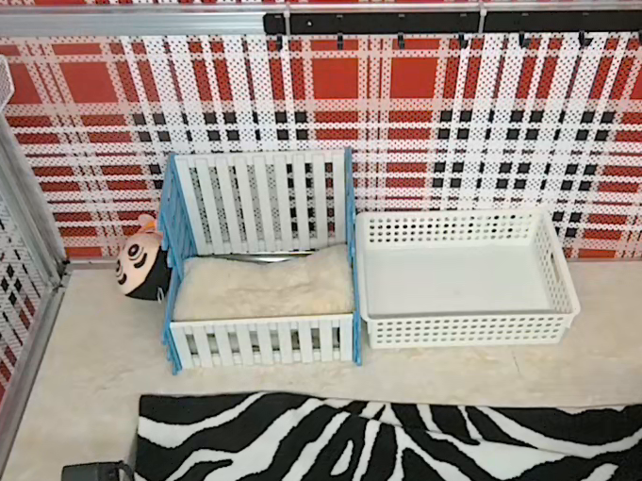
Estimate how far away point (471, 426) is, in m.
1.006
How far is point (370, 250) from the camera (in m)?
1.246
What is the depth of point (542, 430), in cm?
100.7
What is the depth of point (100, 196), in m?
1.197
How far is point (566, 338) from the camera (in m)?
1.102
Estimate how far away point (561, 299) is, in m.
1.117
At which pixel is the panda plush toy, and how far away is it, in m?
(141, 268), 1.115 m
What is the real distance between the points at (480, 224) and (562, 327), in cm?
25.5
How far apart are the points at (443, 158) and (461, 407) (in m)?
0.416
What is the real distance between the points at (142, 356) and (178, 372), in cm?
7.4
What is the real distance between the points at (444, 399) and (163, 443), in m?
0.422
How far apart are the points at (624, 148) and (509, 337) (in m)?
0.359
